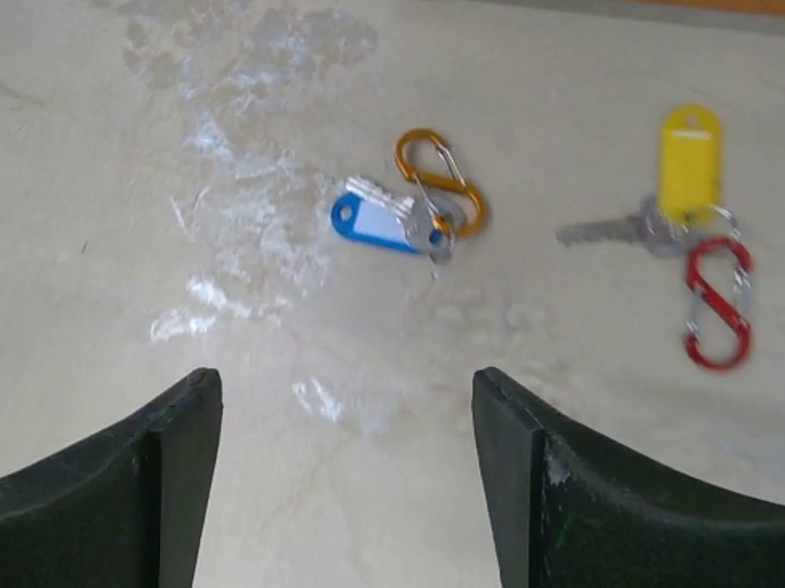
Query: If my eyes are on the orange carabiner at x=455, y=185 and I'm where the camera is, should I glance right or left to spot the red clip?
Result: right
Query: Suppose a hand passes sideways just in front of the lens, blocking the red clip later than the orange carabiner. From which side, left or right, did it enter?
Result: left
